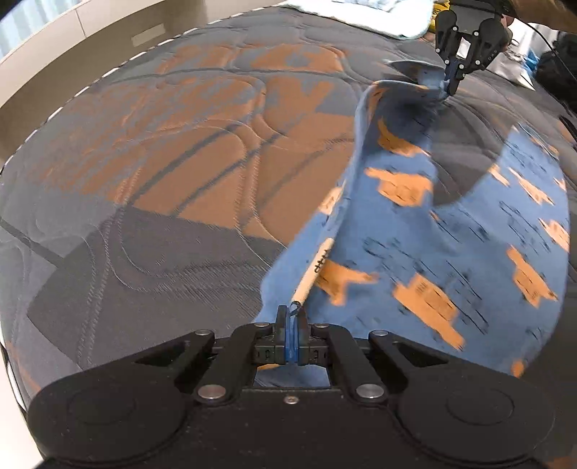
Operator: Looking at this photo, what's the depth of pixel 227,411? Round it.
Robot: 0.05 metres
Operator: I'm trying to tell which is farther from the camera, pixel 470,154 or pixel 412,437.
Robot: pixel 470,154
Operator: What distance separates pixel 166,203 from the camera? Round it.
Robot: 0.29 metres
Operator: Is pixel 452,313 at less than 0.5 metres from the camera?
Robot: yes
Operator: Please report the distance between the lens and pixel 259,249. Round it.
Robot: 0.26 metres
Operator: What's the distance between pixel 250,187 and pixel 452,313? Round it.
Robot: 0.25 metres
